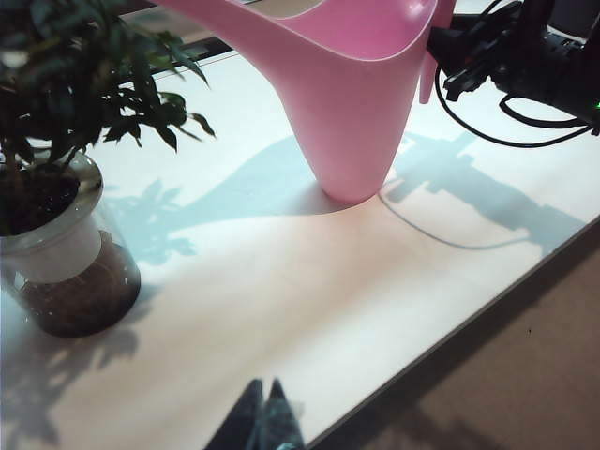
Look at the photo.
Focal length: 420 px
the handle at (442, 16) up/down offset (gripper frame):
up: 2.3 in
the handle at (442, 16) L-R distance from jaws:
right: 5.1 in
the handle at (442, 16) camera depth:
15.6 in
